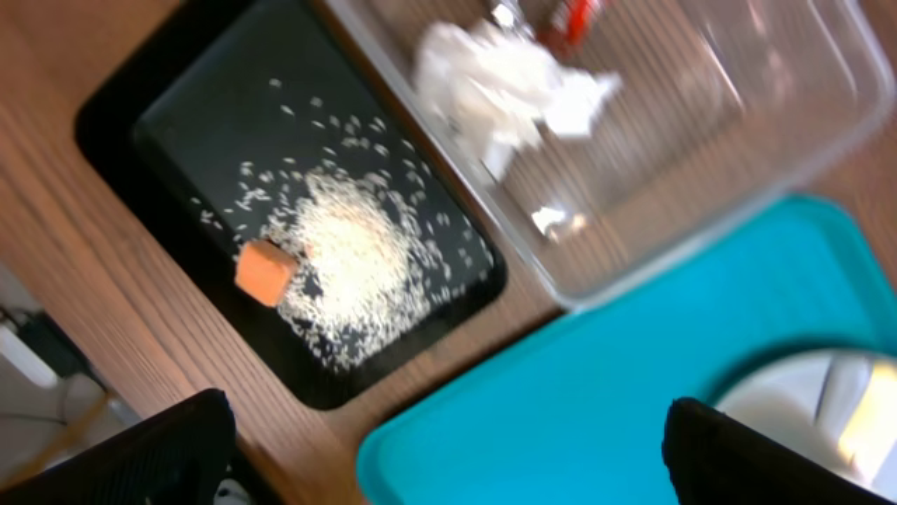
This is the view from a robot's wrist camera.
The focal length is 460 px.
The width across the orange cube works out to 3.9 cm.
